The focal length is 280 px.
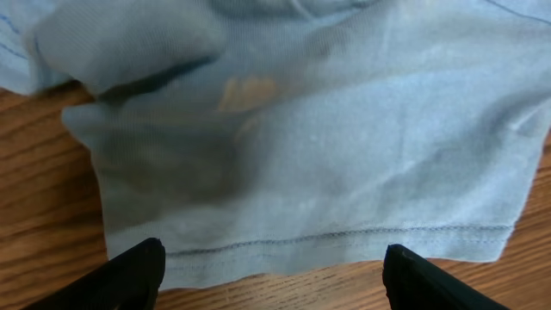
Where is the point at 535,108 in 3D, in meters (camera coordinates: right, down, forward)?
(0.123, -0.023, 0.132)

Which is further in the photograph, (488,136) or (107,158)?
(488,136)

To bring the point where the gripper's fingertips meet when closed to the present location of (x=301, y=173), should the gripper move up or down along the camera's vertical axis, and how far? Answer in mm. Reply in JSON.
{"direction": "up", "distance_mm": 26}

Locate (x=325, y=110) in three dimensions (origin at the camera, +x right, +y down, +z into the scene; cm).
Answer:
(2.0, -1.9, 11.6)

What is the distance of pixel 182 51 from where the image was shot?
0.340 feet

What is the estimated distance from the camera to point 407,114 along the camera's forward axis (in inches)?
4.82

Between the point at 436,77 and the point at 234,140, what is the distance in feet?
0.300

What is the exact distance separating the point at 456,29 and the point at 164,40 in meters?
0.120

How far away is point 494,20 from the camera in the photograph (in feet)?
0.394

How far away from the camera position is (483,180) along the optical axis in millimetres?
135

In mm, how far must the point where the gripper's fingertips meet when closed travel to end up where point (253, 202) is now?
29

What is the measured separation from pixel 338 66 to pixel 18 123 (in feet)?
0.400

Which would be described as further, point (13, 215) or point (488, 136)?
point (488, 136)

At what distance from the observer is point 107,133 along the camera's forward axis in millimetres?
105

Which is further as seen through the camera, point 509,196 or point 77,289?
point 509,196

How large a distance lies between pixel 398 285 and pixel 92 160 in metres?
0.116

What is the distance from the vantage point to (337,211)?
0.126 meters

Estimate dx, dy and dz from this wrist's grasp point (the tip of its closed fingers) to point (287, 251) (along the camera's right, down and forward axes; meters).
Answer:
(0.006, 0.010, 0.031)

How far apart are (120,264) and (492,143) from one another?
0.521ft

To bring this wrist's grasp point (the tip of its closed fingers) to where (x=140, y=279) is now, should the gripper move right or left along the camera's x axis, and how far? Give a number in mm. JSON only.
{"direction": "left", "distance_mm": 38}

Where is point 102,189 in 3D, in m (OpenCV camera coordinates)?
(-0.069, 0.013, 0.109)

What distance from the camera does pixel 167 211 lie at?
0.376 feet

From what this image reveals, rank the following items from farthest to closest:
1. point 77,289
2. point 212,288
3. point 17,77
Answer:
point 212,288 → point 17,77 → point 77,289

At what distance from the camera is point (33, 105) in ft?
0.327

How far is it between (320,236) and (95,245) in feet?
0.311

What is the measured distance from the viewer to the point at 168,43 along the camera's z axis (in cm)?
10.2

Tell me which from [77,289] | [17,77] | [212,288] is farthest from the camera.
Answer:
[212,288]
